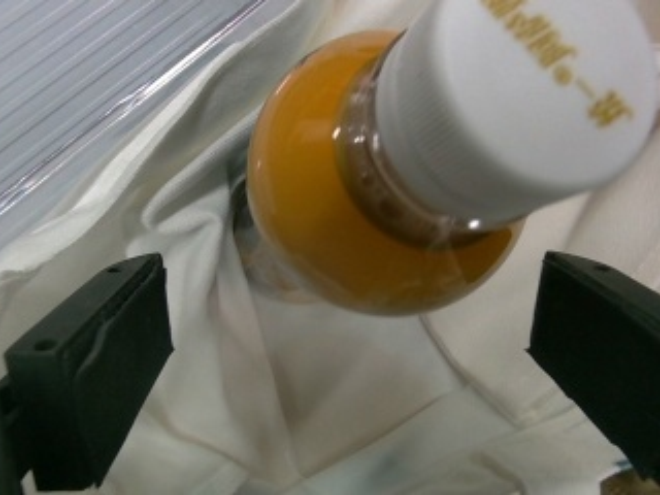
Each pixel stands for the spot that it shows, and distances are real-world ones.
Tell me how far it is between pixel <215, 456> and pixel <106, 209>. It's about 8.9 centimetres.
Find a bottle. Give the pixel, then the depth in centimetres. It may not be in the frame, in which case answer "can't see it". <355, 217>, 8.2 centimetres
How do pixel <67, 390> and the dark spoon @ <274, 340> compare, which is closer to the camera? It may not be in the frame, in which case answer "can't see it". can't see it
